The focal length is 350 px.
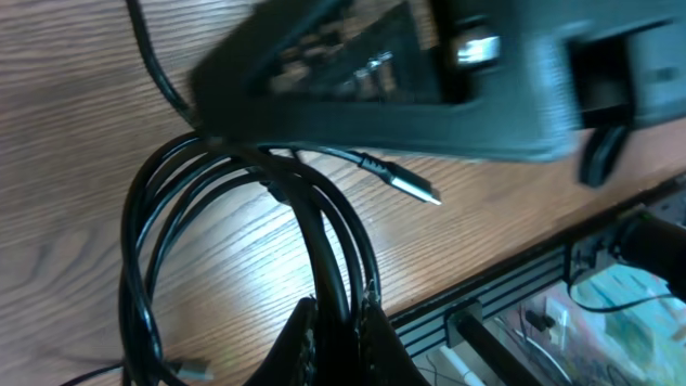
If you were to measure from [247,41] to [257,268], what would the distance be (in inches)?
9.76

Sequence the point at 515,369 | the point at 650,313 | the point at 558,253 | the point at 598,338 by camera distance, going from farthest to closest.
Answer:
the point at 598,338 > the point at 650,313 > the point at 558,253 > the point at 515,369

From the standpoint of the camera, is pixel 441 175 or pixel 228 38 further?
pixel 441 175

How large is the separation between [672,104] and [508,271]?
0.37 meters

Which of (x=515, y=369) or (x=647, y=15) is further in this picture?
(x=515, y=369)

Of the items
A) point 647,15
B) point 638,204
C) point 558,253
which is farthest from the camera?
point 638,204

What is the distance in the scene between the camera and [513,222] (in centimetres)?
39.1

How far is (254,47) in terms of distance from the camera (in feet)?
0.25

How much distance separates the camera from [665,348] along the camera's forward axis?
1.08 meters

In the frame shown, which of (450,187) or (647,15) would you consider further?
(450,187)

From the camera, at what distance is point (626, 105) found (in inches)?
2.80

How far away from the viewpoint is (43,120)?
0.691ft

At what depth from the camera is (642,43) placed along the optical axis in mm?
63

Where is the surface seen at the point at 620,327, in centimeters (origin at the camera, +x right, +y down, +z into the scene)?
(95.1, 46.2, 118.6)

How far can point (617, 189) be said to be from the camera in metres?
0.44

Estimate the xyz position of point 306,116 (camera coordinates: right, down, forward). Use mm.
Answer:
(-8, -17, 76)

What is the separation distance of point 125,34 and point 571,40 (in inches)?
9.28

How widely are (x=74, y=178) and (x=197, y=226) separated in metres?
0.08

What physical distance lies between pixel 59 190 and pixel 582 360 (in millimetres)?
1714

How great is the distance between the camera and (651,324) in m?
1.10

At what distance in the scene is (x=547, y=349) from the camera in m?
1.45

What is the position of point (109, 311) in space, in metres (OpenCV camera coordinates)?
(-0.179, 0.091, 0.268)

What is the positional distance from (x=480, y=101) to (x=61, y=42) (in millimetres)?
241
